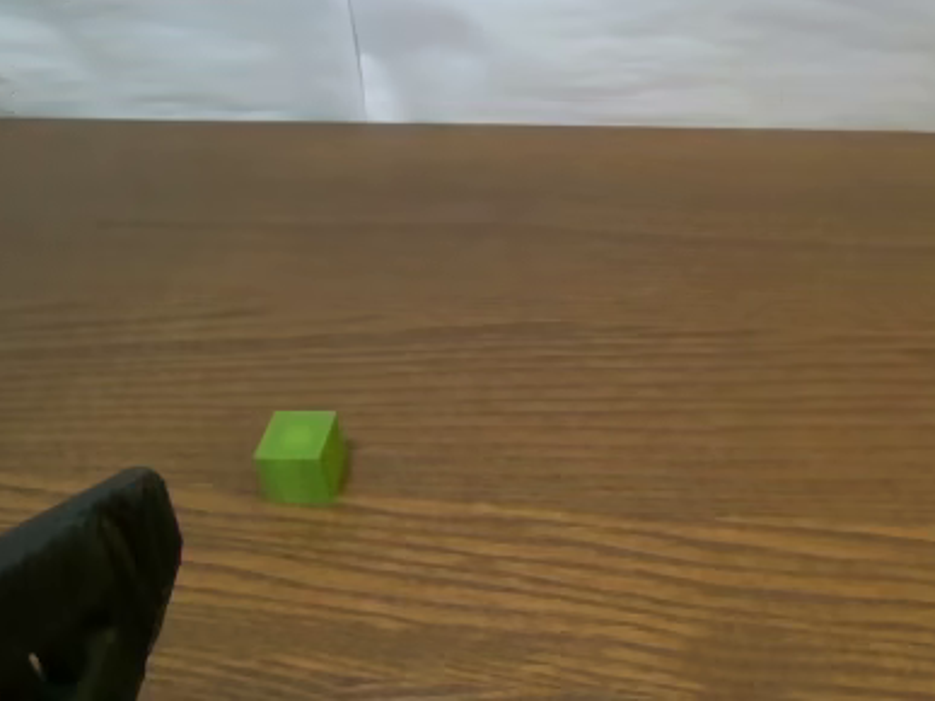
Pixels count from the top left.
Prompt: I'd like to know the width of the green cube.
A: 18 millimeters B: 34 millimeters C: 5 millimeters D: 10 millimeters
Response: B: 34 millimeters

